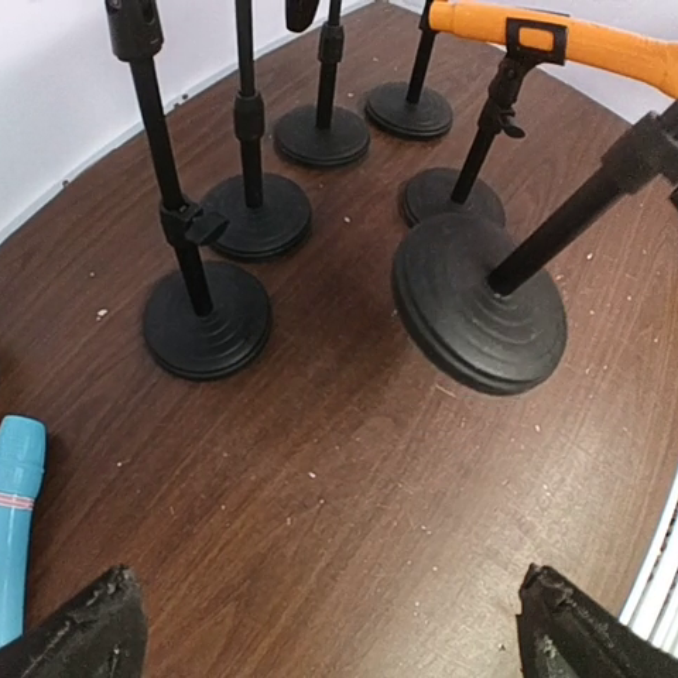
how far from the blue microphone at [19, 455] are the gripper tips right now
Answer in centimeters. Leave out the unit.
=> 31.6
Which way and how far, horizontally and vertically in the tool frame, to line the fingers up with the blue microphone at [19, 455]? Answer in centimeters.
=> left: 23.6, down: 10.8
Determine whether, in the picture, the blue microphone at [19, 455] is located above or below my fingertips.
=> above
